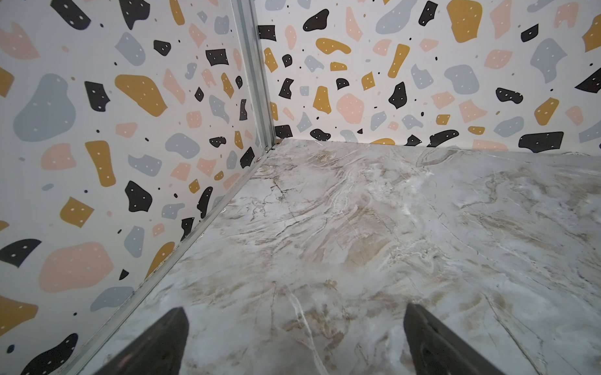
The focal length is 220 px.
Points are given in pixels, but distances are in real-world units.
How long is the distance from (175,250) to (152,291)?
11.5 centimetres

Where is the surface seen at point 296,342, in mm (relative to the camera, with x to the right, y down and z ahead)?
(-3, 125, 185)

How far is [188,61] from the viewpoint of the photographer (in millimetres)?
344

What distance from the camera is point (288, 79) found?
0.482 m

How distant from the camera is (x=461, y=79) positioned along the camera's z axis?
1.277 ft

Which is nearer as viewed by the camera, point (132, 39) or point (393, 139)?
point (132, 39)

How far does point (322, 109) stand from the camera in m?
0.494

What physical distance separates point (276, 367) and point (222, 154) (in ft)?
1.147

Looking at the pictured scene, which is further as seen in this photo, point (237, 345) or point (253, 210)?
point (253, 210)

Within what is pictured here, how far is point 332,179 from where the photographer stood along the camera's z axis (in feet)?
1.222

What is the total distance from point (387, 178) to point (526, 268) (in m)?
0.185

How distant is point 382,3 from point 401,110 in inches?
6.65

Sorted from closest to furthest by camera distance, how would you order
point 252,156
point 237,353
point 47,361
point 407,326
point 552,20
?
point 407,326
point 237,353
point 47,361
point 552,20
point 252,156

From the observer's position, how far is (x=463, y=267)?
0.224m

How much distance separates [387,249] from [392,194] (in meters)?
0.101

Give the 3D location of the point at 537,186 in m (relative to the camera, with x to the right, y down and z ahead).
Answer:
(0.329, -0.002, 0.310)

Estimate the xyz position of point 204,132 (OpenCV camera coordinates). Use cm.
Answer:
(-16.7, -8.8, 38.7)

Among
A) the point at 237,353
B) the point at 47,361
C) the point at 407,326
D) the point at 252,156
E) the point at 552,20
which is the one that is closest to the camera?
the point at 407,326

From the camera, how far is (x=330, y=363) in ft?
0.559

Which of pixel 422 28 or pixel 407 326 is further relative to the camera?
pixel 422 28

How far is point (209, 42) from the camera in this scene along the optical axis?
1.241 feet

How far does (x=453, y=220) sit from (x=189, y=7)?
0.464 m

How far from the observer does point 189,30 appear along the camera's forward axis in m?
0.342
